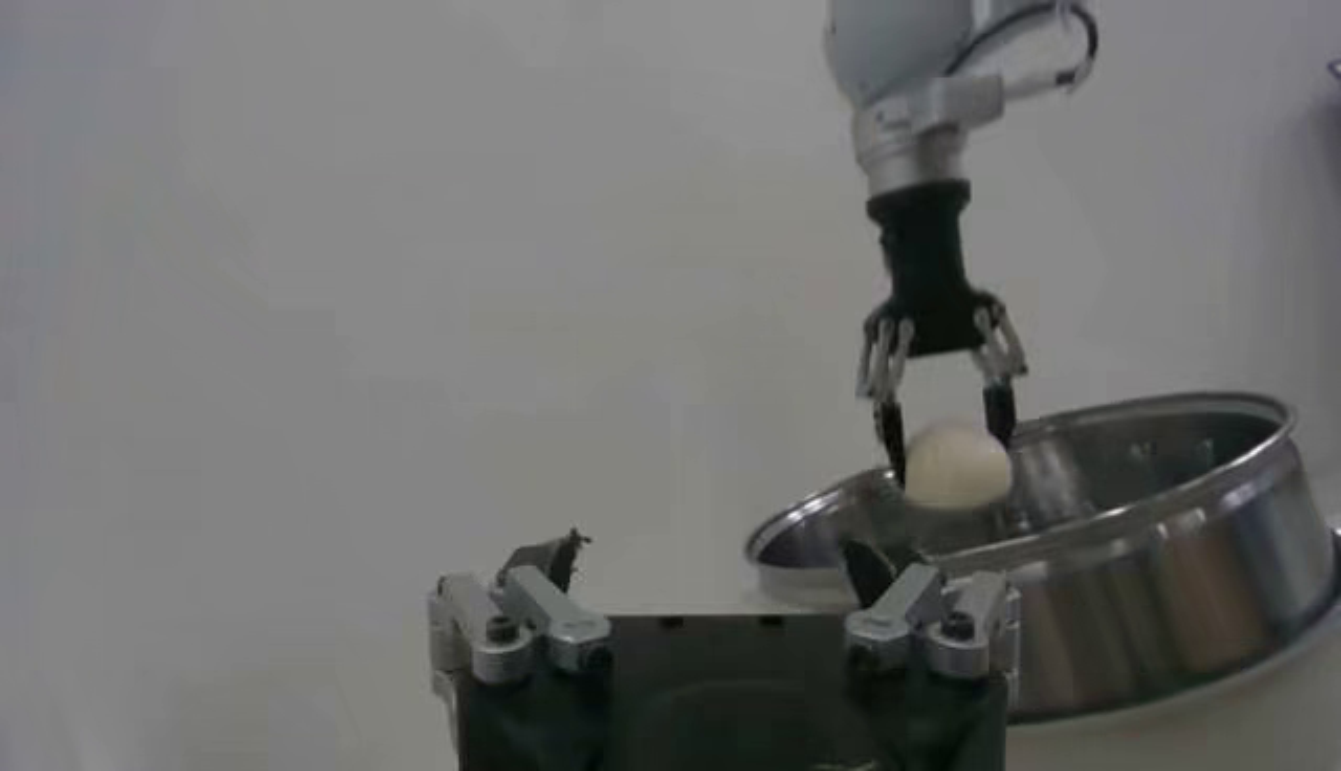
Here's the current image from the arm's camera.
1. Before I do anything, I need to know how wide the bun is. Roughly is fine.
Roughly 62 mm.
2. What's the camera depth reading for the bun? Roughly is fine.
It's 426 mm away.
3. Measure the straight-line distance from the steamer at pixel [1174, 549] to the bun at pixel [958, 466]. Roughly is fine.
Close to 162 mm.
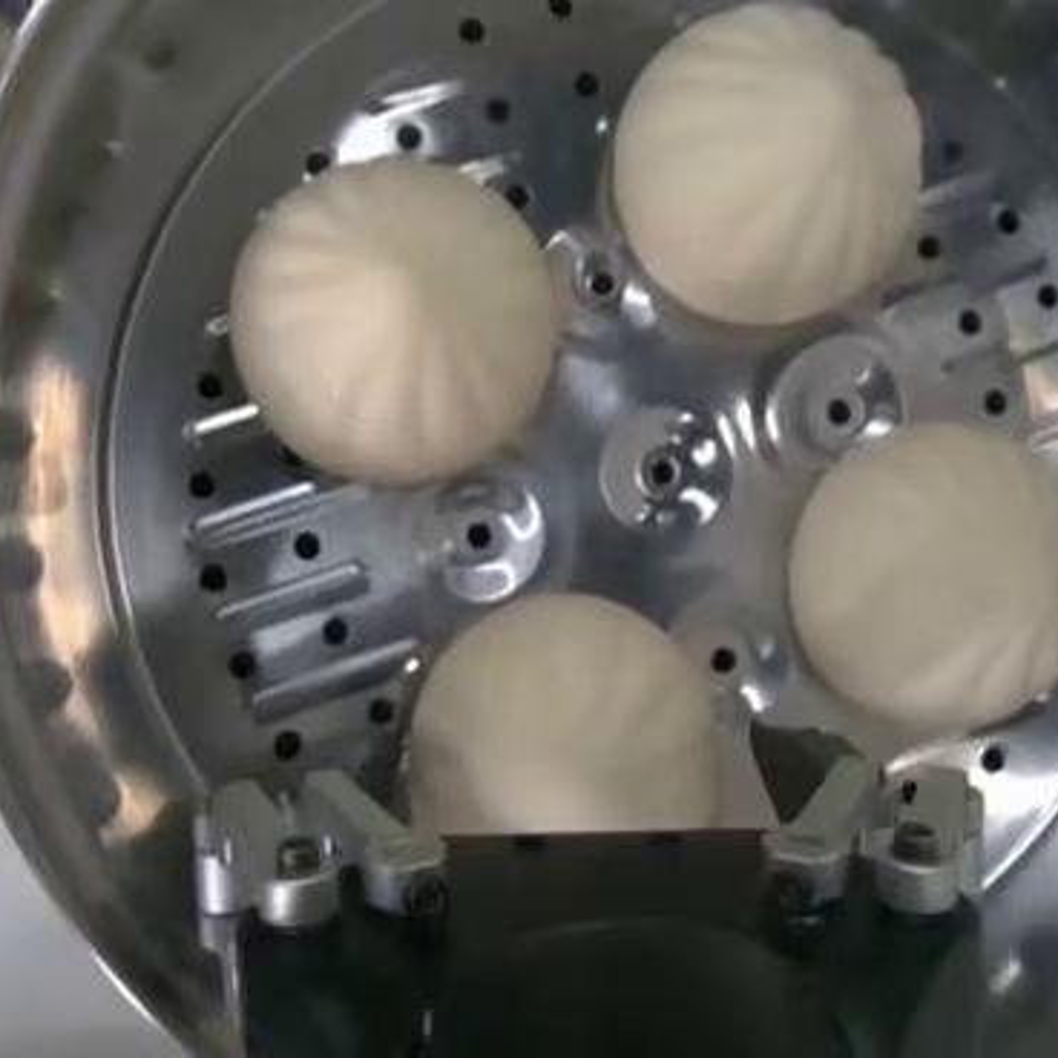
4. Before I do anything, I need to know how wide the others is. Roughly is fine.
Roughly 71 mm.
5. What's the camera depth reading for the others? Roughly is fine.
It's 195 mm away.
